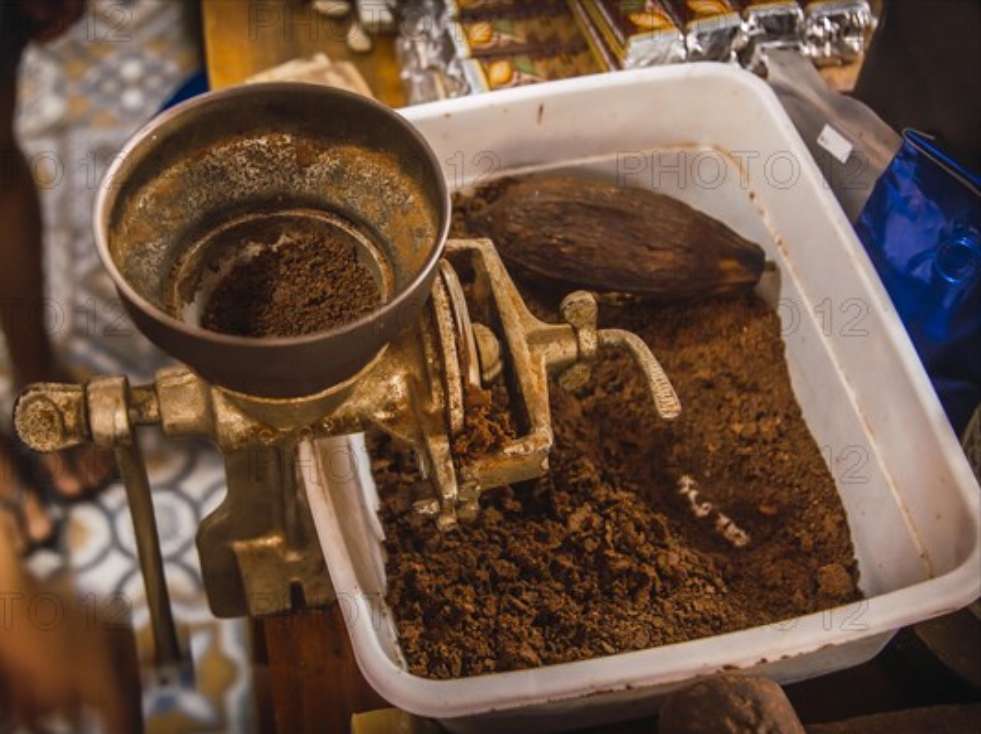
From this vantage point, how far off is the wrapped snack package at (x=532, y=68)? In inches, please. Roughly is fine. 39
